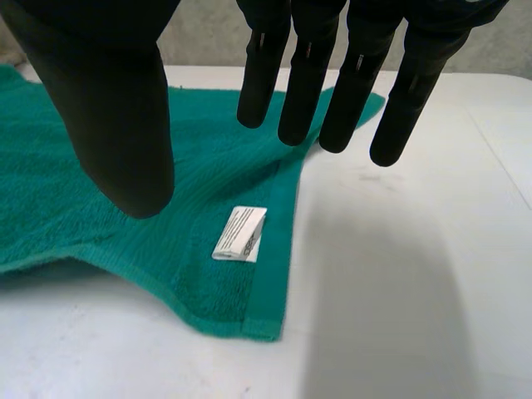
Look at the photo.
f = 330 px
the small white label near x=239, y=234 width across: 2.5 centimeters
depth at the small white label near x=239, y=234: 21.2 centimeters
